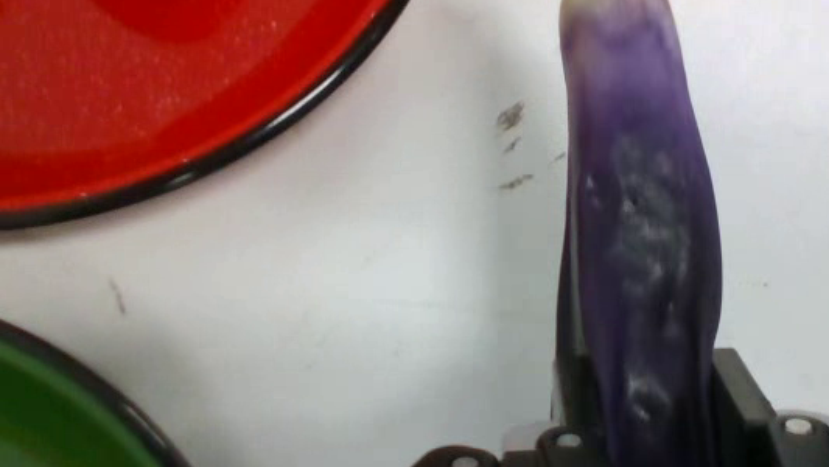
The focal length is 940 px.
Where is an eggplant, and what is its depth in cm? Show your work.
Position in the image: (641, 271)
Endpoints: (565, 244), (719, 234)
Apparent span = sqrt((719 - 565)**2 + (244 - 234)**2) = 154 px
Physical span ~ 2.9 cm
Depth = focal length * physical span / apparent span = 940 * 2.9 / 154 = 17.7 cm
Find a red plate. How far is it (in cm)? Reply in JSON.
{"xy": [136, 89], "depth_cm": 26.5}
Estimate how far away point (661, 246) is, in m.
0.172
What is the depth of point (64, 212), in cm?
22.9
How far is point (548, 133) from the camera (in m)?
0.272
